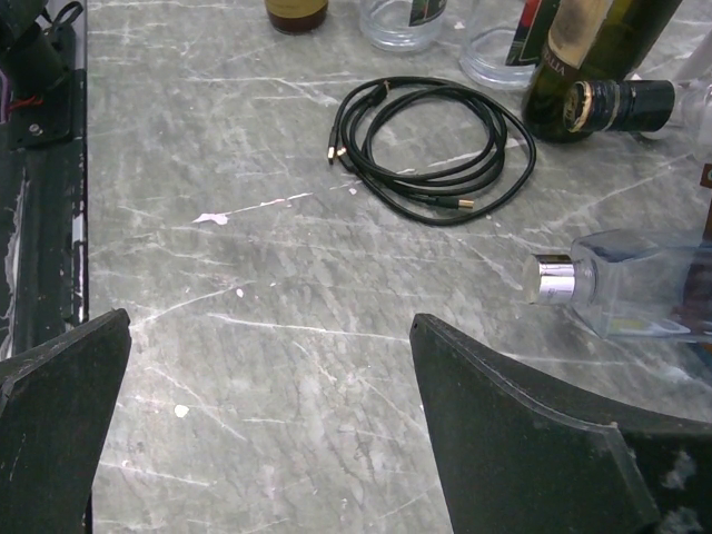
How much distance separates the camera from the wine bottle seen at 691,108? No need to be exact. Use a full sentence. The z-distance from the camera to the wine bottle seen at 691,108 is 0.27 m.
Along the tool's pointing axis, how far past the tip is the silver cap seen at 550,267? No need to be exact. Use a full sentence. The silver cap seen at 550,267 lies ahead of the gripper tips, along the gripper axis, by 0.11 m.
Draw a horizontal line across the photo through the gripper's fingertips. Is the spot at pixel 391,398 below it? Yes.
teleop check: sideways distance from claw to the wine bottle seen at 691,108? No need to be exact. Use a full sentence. The TCP must translate sideways to align with the wine bottle seen at 691,108, by 0.23 m right.
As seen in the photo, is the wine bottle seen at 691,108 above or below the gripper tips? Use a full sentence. The wine bottle seen at 691,108 appears above the gripper tips in the photo.
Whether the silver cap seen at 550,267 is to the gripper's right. yes
